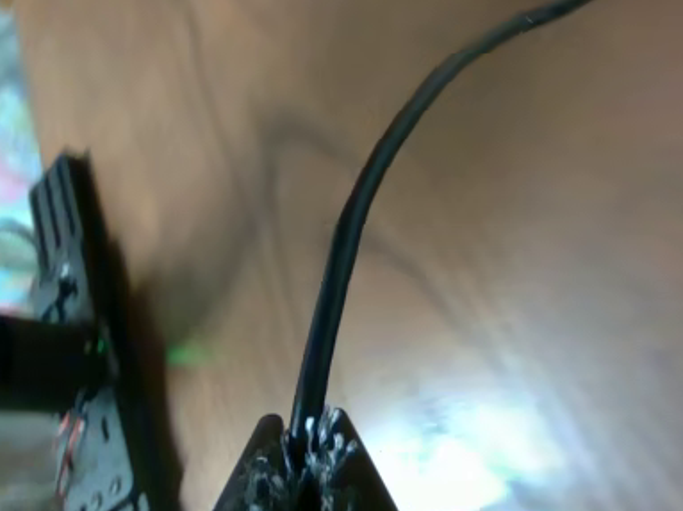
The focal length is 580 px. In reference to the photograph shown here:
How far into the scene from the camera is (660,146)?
0.237 m

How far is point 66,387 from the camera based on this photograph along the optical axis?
13.55 inches

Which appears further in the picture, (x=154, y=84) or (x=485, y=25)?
(x=154, y=84)

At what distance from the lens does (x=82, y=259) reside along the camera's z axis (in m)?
0.409

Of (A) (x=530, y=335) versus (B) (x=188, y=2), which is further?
(B) (x=188, y=2)

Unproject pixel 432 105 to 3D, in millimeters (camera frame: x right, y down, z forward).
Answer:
(46, -77, 302)

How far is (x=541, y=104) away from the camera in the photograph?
0.269 m

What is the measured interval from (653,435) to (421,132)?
0.169m

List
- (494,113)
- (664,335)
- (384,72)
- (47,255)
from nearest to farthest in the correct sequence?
1. (664,335)
2. (494,113)
3. (384,72)
4. (47,255)

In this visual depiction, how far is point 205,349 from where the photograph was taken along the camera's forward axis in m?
0.354

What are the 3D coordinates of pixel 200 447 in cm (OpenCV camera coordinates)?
(-8.4, 11.4, 33.6)

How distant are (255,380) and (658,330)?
0.199 m

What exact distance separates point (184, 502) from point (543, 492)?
206 mm

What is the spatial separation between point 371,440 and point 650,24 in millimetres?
218

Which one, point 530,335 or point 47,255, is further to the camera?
point 47,255

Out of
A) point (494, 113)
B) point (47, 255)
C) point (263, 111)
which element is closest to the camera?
point (494, 113)

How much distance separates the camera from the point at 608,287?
23.5 cm

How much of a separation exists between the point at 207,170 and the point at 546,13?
228 millimetres

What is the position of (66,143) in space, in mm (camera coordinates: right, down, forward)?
(-259, -106, 524)

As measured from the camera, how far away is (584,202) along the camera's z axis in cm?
24.8

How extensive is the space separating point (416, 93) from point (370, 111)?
0.030 m

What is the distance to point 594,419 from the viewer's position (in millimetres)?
227

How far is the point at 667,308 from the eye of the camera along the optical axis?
0.730 ft
